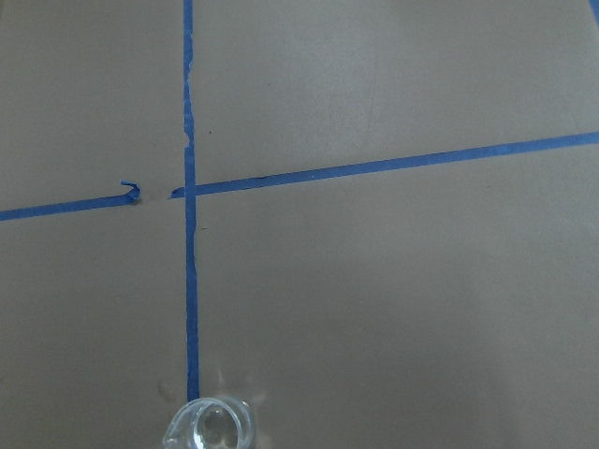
Pixel (342, 285) is how far from the camera?
~361 millimetres
How far back from the lens is pixel (330, 294)?
~360 millimetres
Determine whether pixel (396, 55) is positioned at a distance of less than 200 millimetres from the camera.
no
Not the pixel distance, the real one: how far is pixel (306, 66) from pixel (330, 294)?
~224 millimetres
What's the depth to pixel (193, 261)?
~379 millimetres
How big is the depth gap between pixel (234, 154) and pixel (285, 364)?
~58 millimetres
Give me the range from the camera to pixel (306, 66).
~426 millimetres
